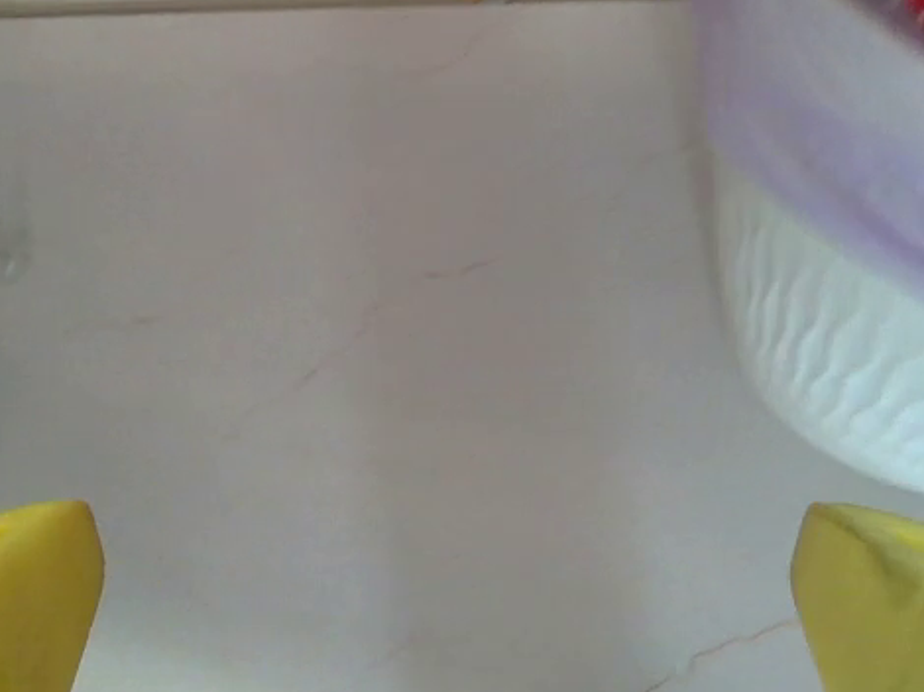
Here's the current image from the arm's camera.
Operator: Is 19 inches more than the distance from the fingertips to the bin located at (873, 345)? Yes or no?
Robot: yes
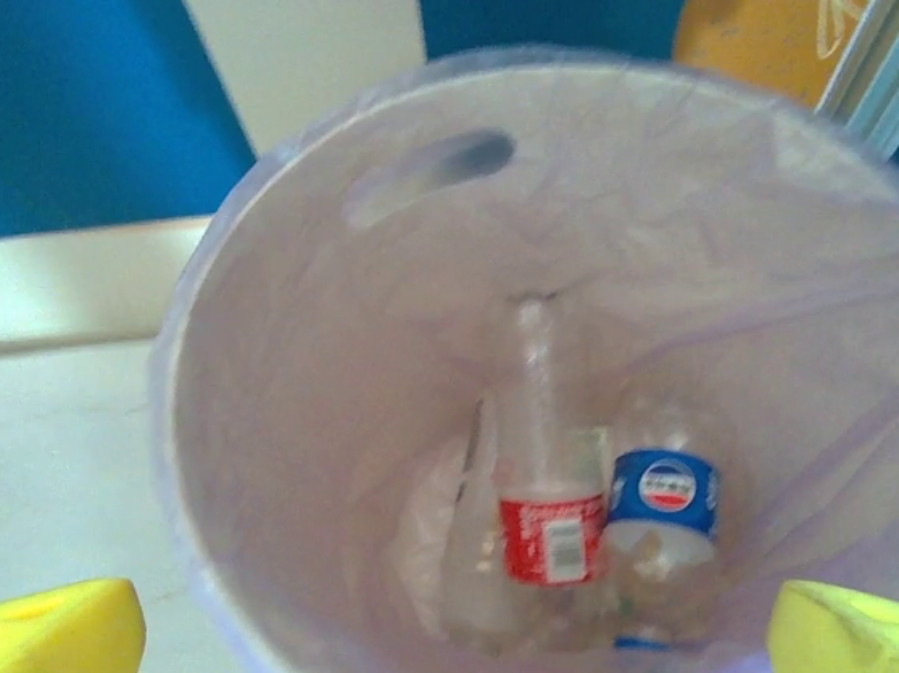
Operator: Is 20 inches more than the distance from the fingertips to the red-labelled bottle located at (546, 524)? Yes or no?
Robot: yes
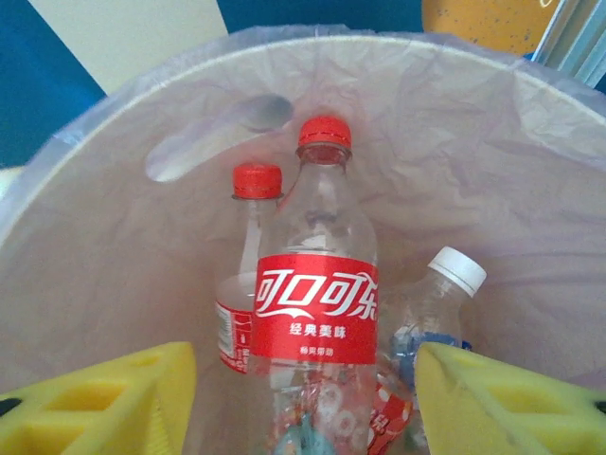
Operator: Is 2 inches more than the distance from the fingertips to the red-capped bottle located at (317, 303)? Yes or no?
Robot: no
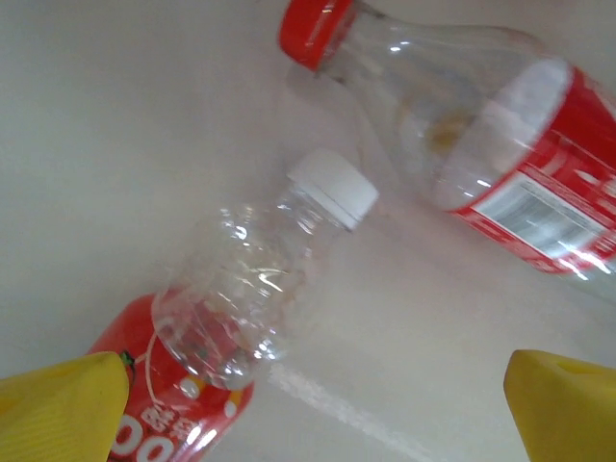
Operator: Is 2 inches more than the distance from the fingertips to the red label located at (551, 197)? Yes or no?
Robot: no
